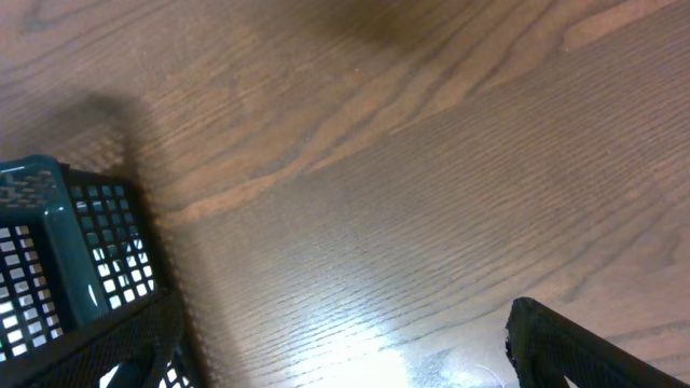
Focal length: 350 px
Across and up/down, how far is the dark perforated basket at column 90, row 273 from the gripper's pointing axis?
0.174 m left, 0.078 m down
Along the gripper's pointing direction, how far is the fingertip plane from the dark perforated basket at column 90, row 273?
0.121 m
